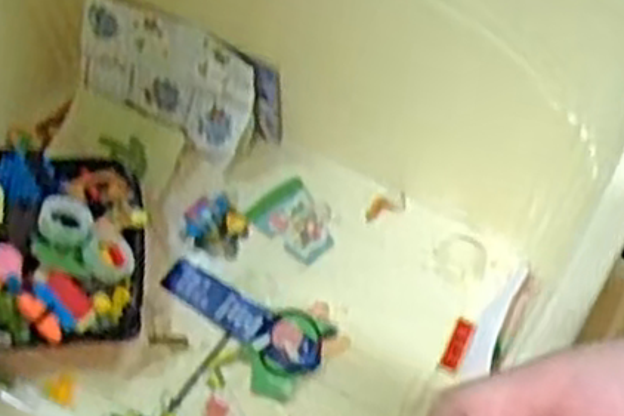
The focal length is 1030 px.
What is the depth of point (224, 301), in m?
0.762
